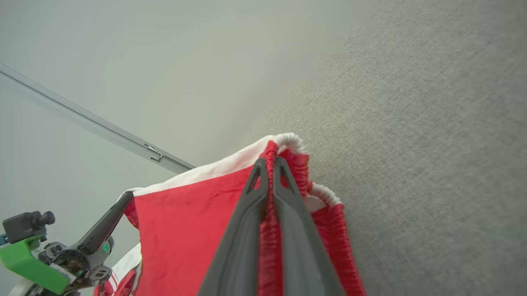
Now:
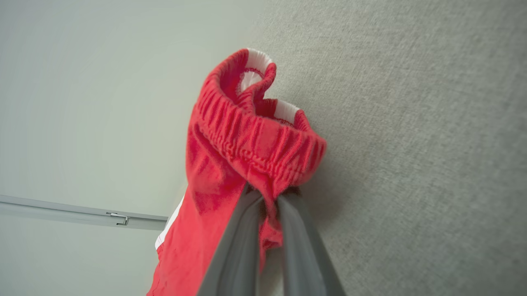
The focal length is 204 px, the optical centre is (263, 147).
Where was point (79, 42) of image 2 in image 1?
out of view
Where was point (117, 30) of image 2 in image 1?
out of view
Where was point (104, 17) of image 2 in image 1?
out of view
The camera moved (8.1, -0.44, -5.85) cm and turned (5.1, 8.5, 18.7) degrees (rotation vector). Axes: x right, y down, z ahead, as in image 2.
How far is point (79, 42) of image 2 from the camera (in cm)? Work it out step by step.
Match in image 1: out of view, so can't triangulate
Depth by eye ≈ 48.0 cm
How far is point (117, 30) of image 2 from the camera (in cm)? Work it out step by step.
Match in image 1: out of view, so can't triangulate
Depth by eye ≈ 50.3 cm
